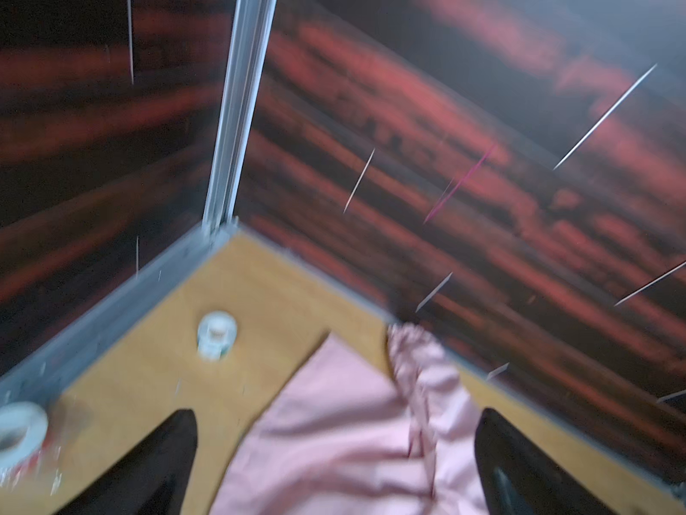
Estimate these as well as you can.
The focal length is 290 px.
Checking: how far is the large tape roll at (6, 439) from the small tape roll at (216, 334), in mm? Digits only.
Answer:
209
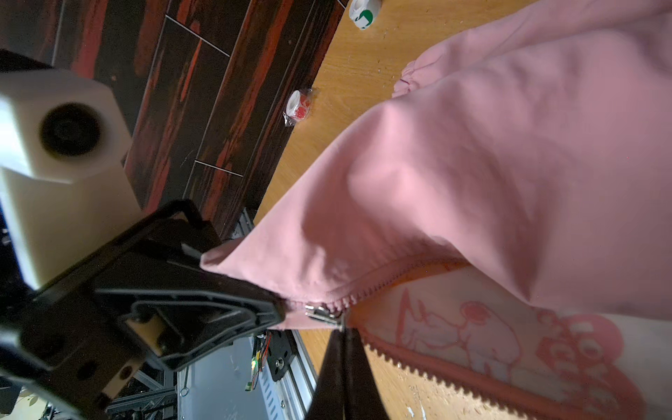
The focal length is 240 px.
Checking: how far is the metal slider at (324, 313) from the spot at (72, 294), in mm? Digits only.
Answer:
108
